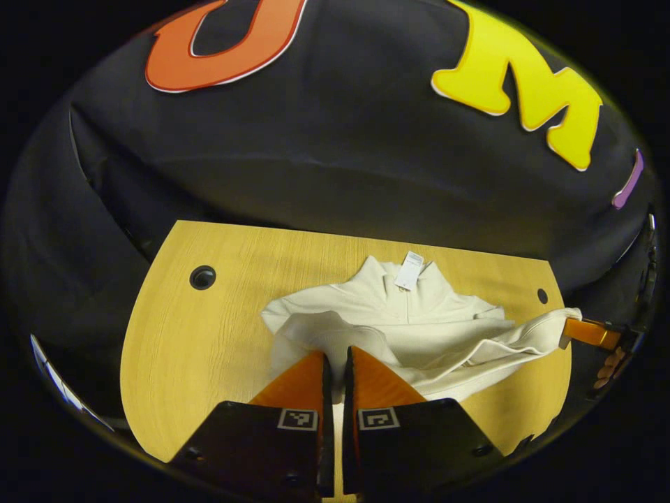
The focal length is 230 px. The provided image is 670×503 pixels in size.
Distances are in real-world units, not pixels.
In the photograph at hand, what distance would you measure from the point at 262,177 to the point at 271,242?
0.146 m

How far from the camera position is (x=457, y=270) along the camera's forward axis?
0.424 m

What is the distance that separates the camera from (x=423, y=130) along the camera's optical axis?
0.828 ft

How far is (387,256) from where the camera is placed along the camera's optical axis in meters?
0.432

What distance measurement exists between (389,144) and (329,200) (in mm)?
154

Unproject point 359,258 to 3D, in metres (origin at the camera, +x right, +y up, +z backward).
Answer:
(0.046, -0.016, -0.423)

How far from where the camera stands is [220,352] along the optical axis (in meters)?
0.281

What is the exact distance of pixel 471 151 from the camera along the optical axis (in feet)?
0.859

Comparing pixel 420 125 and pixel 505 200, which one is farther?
pixel 505 200

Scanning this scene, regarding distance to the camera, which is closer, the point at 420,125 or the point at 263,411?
the point at 263,411

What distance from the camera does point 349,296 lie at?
1.130ft

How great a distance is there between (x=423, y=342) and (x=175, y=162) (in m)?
0.572

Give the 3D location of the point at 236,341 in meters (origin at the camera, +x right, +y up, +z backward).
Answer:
(-0.155, -0.157, -0.298)

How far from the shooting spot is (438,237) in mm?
434

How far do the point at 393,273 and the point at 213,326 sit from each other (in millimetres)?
327

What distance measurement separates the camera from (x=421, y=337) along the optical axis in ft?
1.041

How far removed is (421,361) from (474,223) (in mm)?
315

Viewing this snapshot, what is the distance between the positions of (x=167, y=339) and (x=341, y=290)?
12.65 inches

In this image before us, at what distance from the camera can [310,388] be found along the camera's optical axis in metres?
0.089

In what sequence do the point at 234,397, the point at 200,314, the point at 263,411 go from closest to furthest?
the point at 263,411 → the point at 234,397 → the point at 200,314

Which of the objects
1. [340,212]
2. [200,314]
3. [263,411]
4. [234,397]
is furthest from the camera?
[340,212]

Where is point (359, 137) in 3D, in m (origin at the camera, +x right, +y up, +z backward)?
(0.033, 0.183, -0.278)

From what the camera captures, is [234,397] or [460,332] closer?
[234,397]
